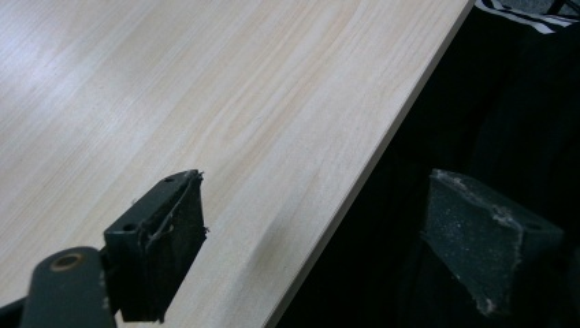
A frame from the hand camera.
Farther one, the spot at (x=382, y=22) or the spot at (x=121, y=38)?
The spot at (x=121, y=38).
Which is closest to the camera between the spot at (x=163, y=53) and the spot at (x=214, y=142)?
The spot at (x=214, y=142).
Guess how far the spot at (x=237, y=302) is from the lens. Report lengths in inches.
Around 4.6 in.
Tell me which of the spot at (x=70, y=78) and the spot at (x=370, y=119) is more distant from the lens.
The spot at (x=70, y=78).
